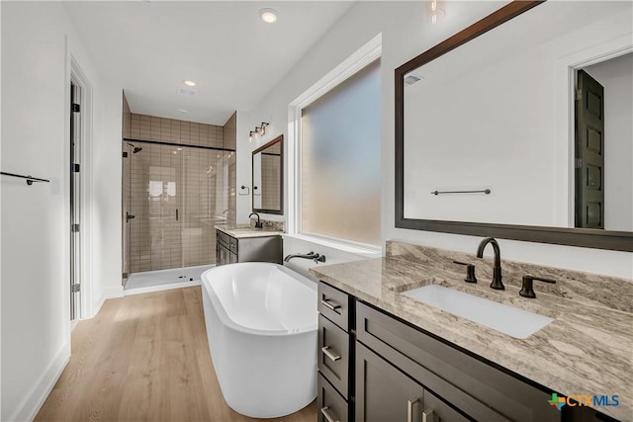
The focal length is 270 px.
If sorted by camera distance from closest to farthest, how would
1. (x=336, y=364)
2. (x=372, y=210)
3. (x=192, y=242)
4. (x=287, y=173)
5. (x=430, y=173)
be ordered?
(x=336, y=364)
(x=430, y=173)
(x=372, y=210)
(x=287, y=173)
(x=192, y=242)

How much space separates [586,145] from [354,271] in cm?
97

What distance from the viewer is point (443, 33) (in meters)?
1.37

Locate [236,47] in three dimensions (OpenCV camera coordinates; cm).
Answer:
(-73, -149, 247)

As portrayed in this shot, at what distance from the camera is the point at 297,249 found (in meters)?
2.73

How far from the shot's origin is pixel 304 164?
2.91m

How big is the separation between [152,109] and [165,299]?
2844 millimetres

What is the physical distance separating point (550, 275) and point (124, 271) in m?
4.40

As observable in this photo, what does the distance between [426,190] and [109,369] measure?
248 cm

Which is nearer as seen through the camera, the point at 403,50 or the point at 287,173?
the point at 403,50

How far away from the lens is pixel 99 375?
1.88m

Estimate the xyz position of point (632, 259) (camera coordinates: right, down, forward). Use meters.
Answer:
(0.97, 0.15, 0.83)

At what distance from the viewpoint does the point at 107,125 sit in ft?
10.5

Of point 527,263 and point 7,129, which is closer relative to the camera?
point 527,263

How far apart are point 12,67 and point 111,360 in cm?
198

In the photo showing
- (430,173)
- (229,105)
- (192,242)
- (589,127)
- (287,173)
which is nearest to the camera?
(589,127)

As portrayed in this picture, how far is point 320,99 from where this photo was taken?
2.63 metres

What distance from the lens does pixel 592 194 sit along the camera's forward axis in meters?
0.91

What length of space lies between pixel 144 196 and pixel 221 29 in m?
3.19

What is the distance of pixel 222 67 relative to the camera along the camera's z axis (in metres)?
2.84

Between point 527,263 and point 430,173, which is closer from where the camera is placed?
point 527,263

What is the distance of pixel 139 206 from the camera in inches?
170

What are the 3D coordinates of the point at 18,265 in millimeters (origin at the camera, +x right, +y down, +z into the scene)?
(-1547, 282, 1400)
